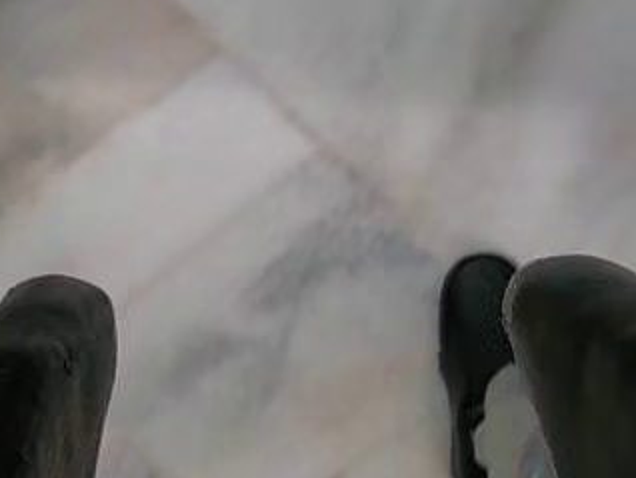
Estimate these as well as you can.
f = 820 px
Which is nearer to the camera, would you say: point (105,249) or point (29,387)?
point (29,387)
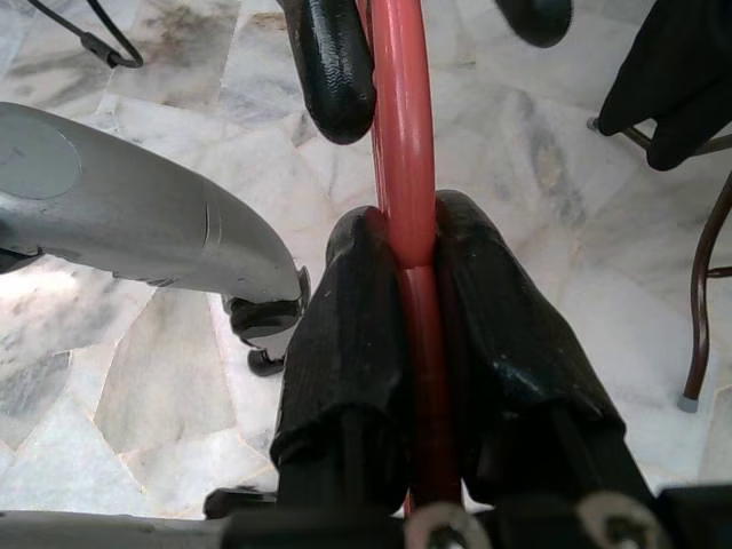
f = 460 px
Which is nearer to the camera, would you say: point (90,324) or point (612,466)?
point (612,466)
